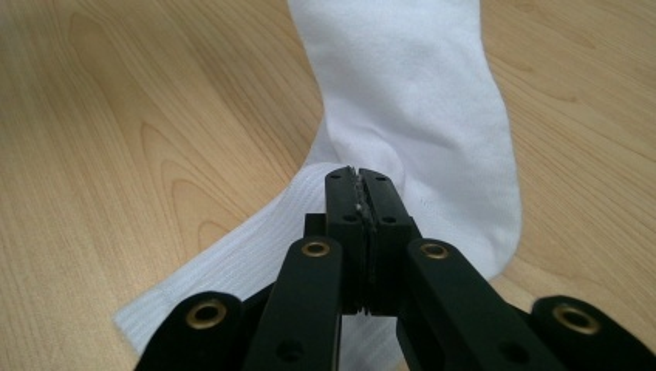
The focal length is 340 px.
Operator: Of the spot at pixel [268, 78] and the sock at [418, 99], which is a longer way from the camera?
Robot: The spot at pixel [268, 78]
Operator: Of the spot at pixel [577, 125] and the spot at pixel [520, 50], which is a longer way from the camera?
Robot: The spot at pixel [520, 50]
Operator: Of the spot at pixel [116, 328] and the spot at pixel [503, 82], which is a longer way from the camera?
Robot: The spot at pixel [503, 82]
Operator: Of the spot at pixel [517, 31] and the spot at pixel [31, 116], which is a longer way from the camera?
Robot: The spot at pixel [517, 31]
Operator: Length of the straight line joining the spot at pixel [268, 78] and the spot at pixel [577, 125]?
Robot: Approx. 189 mm
